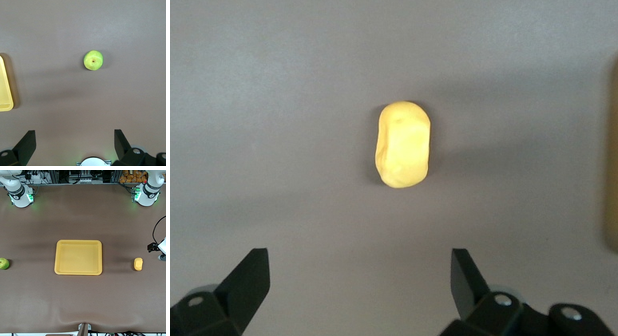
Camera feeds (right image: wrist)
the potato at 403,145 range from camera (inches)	12.0
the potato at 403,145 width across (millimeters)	54
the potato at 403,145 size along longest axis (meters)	0.089
